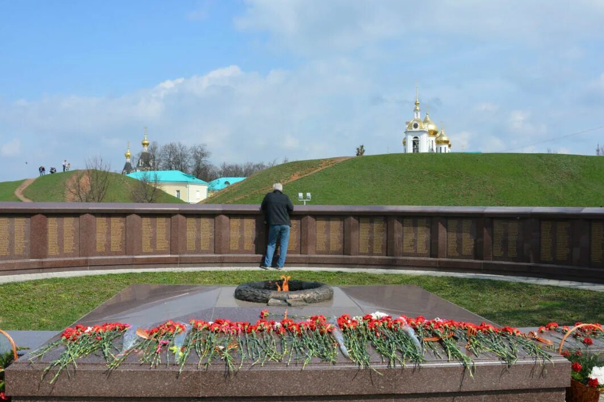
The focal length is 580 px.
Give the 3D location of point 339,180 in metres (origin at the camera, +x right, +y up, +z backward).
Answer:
(2.94, 1.64, -45.87)

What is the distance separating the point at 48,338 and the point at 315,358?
2267 mm

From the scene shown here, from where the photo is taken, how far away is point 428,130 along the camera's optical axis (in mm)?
79621

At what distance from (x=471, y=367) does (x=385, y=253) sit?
8892 millimetres

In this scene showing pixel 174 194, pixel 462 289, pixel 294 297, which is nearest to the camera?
pixel 294 297

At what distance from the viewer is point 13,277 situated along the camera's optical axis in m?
11.1

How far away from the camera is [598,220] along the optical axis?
36.3 ft

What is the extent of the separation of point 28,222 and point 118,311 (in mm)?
7034

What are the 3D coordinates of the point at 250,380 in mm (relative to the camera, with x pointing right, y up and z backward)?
(-370, -1289, -4145)

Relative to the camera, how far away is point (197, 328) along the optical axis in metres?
4.63

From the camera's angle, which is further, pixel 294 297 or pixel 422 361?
pixel 294 297

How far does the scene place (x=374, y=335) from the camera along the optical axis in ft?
15.2

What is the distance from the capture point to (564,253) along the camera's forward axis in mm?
11544

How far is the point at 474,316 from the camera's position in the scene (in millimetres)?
5968

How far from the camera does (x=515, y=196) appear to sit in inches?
1570

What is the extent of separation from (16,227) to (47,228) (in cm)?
58

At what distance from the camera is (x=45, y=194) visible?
5641 centimetres

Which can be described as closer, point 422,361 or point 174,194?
point 422,361

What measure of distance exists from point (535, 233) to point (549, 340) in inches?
297

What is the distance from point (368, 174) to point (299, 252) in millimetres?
33619

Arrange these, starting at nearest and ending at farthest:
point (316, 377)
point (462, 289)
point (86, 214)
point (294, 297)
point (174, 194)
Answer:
point (316, 377)
point (294, 297)
point (462, 289)
point (86, 214)
point (174, 194)

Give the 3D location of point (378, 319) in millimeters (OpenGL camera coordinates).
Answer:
(658, -1016, -4949)

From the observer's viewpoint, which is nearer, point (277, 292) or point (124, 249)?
point (277, 292)
